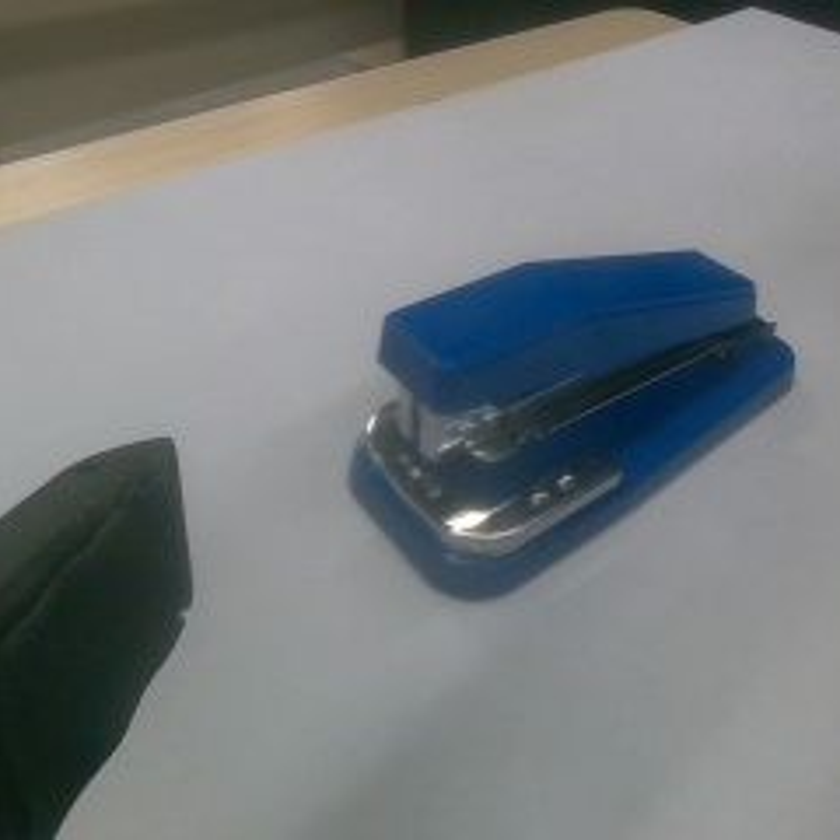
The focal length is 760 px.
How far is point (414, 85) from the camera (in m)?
0.45
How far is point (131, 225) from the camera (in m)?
0.29
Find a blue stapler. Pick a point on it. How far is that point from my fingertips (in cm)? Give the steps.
Where the fingertips would meet: at (520, 470), depth: about 11.4 cm
Blue stapler: at (582, 369), depth: about 17.6 cm
Ahead = object depth - fingertip depth = 17.6 - 11.4 = 6.2 cm
Right of the fingertips: about 2.0 cm
Down from the fingertips: about -1.9 cm
Straight-line distance = sqrt(ahead^2 + right^2 + down^2) = sqrt(6.2^2 + 2.0^2 + (-1.9)^2) = 6.8 cm
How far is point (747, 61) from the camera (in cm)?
43.4
